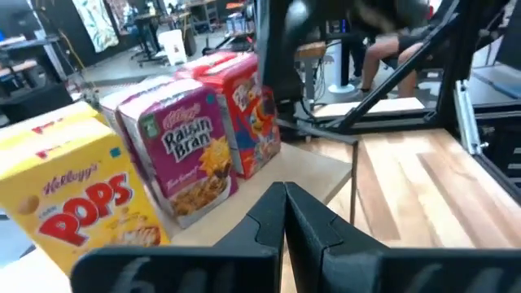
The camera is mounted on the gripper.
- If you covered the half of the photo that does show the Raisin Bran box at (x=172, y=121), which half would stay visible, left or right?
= right
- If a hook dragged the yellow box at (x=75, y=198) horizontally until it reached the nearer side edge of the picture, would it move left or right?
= left
